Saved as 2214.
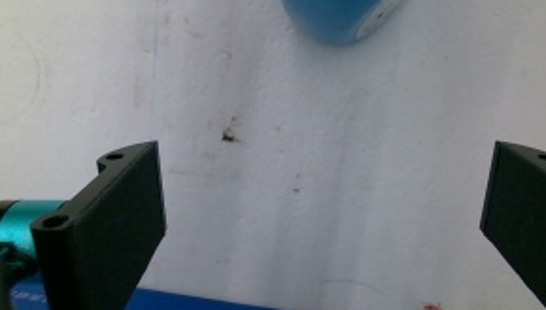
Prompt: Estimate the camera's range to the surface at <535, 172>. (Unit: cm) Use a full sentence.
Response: The surface at <535, 172> sits 8.6 cm from the camera.

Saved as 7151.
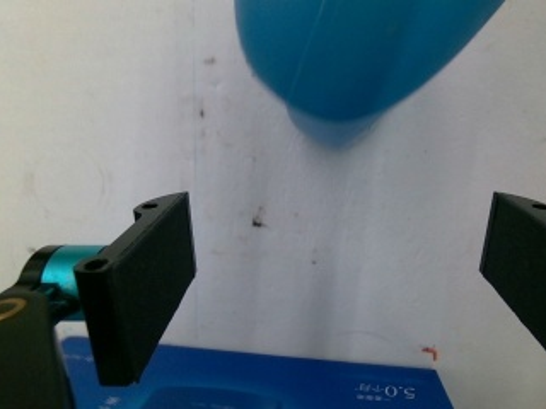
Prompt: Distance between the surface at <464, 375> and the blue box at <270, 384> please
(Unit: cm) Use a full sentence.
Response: The surface at <464, 375> and the blue box at <270, 384> sit about 12.5 cm from each other.

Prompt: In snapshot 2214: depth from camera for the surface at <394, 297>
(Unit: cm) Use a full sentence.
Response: Looking through the camera, the surface at <394, 297> is about 20.9 cm away.

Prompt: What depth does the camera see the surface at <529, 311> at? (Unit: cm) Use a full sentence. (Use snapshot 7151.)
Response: The surface at <529, 311> is at a depth of 8.2 cm.

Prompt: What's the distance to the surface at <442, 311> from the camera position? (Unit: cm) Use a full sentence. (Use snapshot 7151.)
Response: The range from the camera to the surface at <442, 311> is 22.4 cm.

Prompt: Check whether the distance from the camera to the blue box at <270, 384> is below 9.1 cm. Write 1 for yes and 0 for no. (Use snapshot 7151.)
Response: 0

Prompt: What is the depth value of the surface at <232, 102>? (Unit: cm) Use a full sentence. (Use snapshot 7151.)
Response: The distance from the camera to the surface at <232, 102> is 23.1 cm.

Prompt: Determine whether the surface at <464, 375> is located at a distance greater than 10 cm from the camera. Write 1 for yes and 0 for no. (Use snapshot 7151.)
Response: 1

